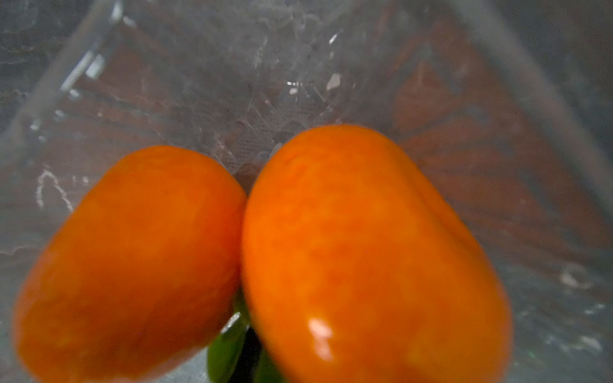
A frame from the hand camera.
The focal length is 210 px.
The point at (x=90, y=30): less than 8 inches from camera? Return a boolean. True
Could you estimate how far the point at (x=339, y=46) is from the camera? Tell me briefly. Depth: 3.2 inches.
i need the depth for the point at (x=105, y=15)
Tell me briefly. Maybe 3.7 inches.
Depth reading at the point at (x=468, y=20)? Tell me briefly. 2.9 inches from the camera.
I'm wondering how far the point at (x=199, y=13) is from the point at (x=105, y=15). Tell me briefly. 1.8 inches or so.
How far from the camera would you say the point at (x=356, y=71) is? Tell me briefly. Estimated at 3.2 inches.
